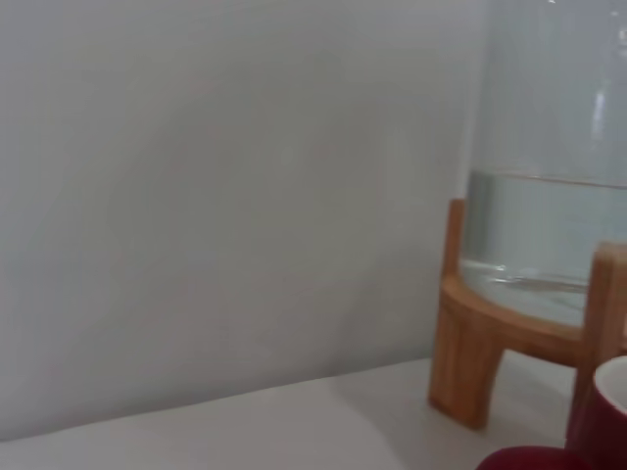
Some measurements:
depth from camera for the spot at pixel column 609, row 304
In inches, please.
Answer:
Around 8.5 in.
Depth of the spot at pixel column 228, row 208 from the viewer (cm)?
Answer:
Approximately 38.4 cm.
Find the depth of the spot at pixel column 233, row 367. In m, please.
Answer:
I'd say 0.416 m.
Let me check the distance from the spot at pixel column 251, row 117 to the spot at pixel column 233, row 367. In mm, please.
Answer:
Around 172 mm.
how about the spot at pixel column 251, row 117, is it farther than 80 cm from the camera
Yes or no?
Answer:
no
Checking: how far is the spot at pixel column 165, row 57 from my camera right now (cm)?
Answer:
It's roughly 33.6 cm from the lens.
